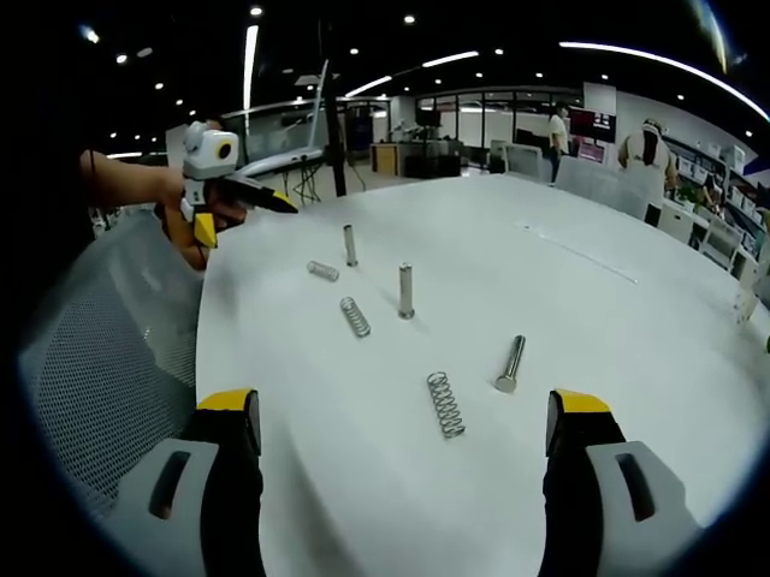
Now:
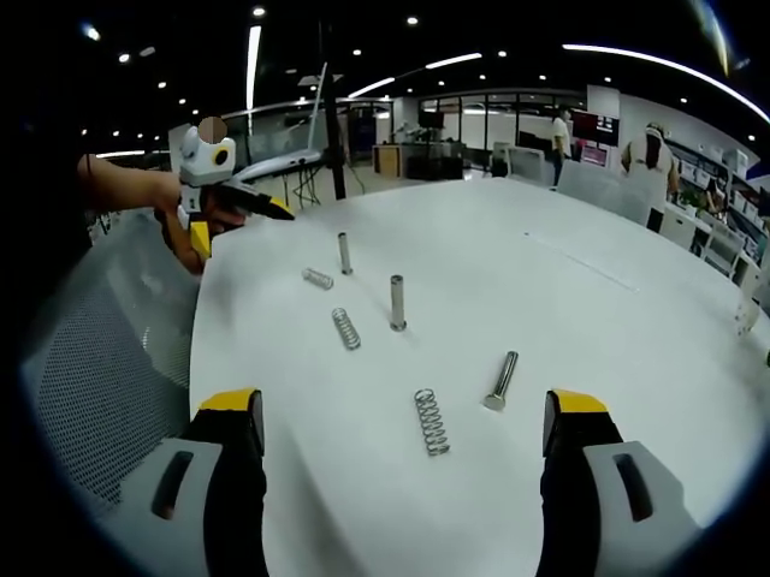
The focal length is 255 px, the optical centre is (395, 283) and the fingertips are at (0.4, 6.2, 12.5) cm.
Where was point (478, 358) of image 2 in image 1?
[486, 343]
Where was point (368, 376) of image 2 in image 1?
[379, 363]
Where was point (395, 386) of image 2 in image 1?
[404, 372]
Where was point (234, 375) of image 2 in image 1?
[238, 369]
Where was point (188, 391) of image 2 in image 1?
[193, 385]
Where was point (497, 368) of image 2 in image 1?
[506, 351]
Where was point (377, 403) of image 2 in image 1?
[389, 388]
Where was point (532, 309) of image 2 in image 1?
[535, 297]
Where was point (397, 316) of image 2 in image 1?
[406, 304]
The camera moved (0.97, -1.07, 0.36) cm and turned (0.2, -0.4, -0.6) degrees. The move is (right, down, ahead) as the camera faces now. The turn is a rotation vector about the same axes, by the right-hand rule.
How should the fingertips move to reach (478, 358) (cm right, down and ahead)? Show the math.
Same point in image 1: (486, 343)
Lens distortion: too large to triangulate
Estimated depth ≈ 21.8 cm
Right of the camera ≈ 7.6 cm
Down from the camera ≈ 6.9 cm
From the fingertips = (right, down, depth) − fingertips = (7.6, 6.9, 21.8) − (0.4, 6.2, 12.5) = (7.2, 0.7, 9.3) cm
Between the fingers? no
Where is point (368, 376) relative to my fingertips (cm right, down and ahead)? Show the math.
Same point in image 1: (379, 363)
Lens distortion: small
With the camera's turn undone = (379, 363) rotated by (-0.2, 0.4, 0.6) degrees = (380, 364)
Parallax in x = 380 − 368 = 12 px
Pixels from centre = 380 − 395 = -15 px
Depth = (focal length × move right − pixels from centre × move ahead) ÷ parallax = (255 × 0.97 − (-15) × 0.36) ÷ 12 = (247.35 − (-5.4)) ÷ 12 = 252.75 ÷ 12 = 21.1 cm
Right of the camera ≈ -2.3 cm
Down from the camera ≈ 8.1 cm
From the fingertips = (right, down, depth) − fingertips = (-2.3, 8.1, 21.1) − (0.4, 6.2, 12.5) = (-2.7, 1.9, 8.6) cm
Between the fingers? no
